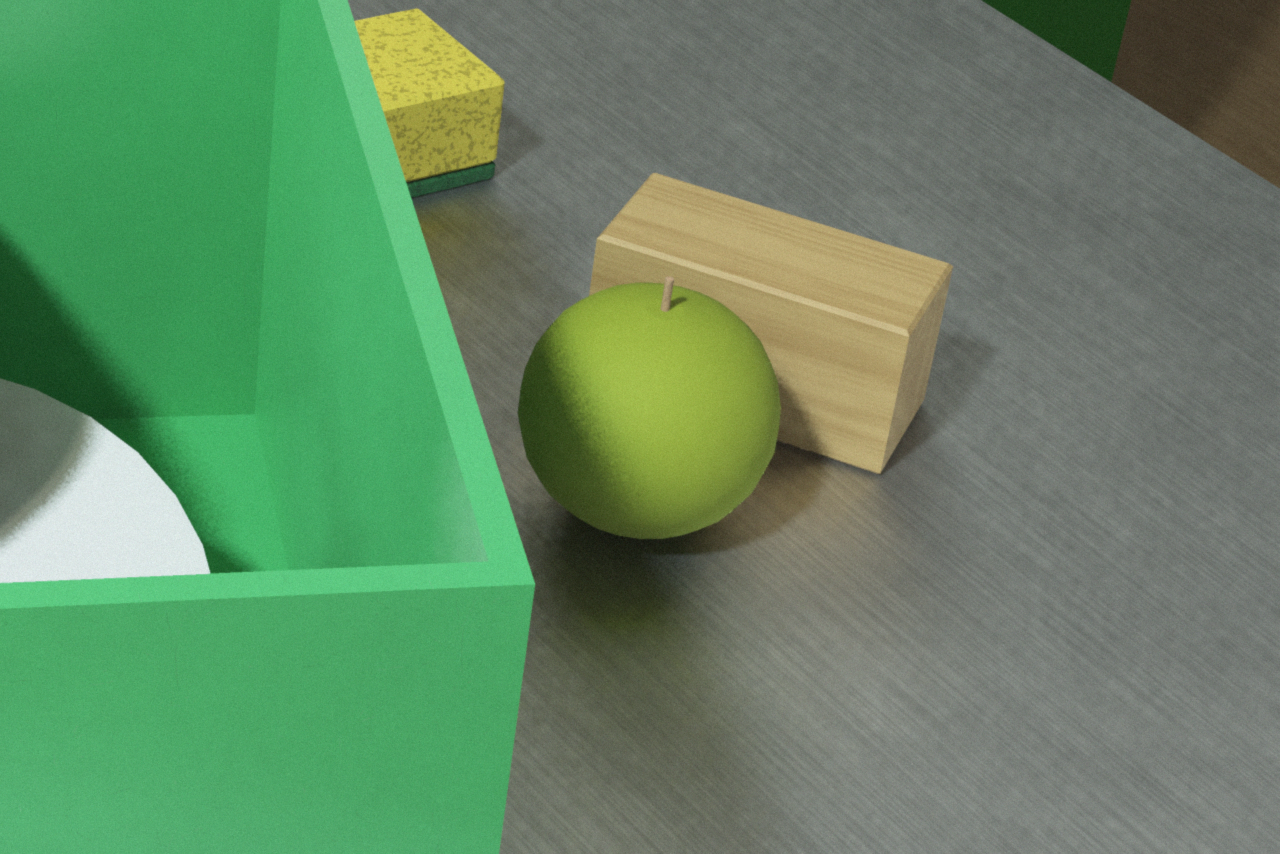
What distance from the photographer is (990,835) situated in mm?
771

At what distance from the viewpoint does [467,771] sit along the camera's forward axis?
58.1 cm

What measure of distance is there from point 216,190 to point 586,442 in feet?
0.414

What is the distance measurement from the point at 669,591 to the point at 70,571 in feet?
0.612

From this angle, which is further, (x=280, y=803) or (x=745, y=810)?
(x=745, y=810)

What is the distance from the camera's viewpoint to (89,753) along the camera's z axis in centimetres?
55.6

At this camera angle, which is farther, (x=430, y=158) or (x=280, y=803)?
(x=430, y=158)

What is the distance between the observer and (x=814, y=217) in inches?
40.19

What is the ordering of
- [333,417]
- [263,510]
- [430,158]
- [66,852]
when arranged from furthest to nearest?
[430,158], [263,510], [333,417], [66,852]

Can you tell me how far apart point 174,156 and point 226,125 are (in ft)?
0.056

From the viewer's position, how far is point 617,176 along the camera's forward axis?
1.027m

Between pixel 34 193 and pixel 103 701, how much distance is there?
300mm

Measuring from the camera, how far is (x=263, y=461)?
2.822 ft

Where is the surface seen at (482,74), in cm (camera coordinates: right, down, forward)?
(-5.3, -11.8, 99.3)

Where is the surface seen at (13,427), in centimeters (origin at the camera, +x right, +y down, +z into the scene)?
(-15.9, 0.0, 75.4)

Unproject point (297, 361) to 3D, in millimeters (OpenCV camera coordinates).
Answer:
(-91, -17, 792)

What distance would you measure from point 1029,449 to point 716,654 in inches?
6.04

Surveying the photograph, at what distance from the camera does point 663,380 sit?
81.4 centimetres

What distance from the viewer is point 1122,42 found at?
329.3cm

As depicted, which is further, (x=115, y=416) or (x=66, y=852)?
(x=115, y=416)

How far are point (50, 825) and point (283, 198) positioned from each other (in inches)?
11.01

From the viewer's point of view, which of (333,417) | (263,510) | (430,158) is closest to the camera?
(333,417)

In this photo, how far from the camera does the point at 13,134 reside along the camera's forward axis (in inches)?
31.75
